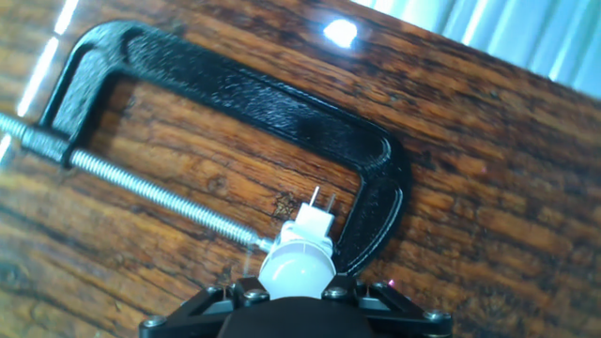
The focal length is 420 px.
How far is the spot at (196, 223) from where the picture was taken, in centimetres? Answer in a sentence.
The estimated depth of the spot at (196, 223) from the camera is 35.3 cm.
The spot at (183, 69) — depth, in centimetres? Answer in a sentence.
Seen from the camera, the spot at (183, 69) lies at a depth of 34.3 cm.
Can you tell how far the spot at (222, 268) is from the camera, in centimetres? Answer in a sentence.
The spot at (222, 268) is at a depth of 35.3 cm.
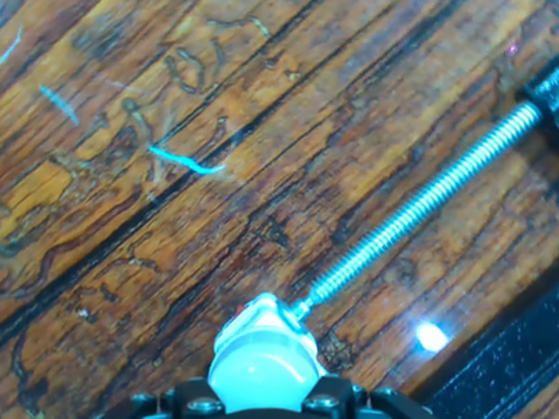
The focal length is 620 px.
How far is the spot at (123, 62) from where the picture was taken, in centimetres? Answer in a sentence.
The estimated depth of the spot at (123, 62) from the camera is 34.3 cm.
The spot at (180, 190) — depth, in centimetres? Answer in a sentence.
Seen from the camera, the spot at (180, 190) lies at a depth of 34.7 cm.
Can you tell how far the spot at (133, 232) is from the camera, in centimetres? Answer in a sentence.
The spot at (133, 232) is at a depth of 34.7 cm.
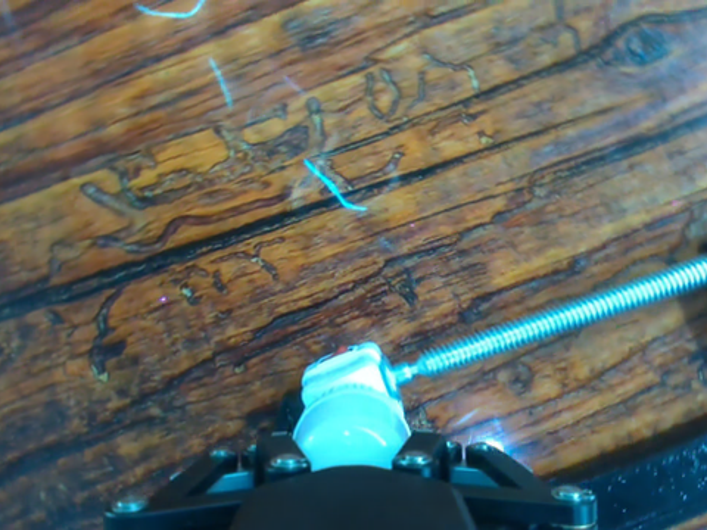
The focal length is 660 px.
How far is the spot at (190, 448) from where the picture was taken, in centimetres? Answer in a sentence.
The estimated depth of the spot at (190, 448) from the camera is 36.0 cm.
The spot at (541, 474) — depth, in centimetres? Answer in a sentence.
Seen from the camera, the spot at (541, 474) lies at a depth of 35.6 cm.
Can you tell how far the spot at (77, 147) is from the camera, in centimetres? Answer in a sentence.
The spot at (77, 147) is at a depth of 35.2 cm.
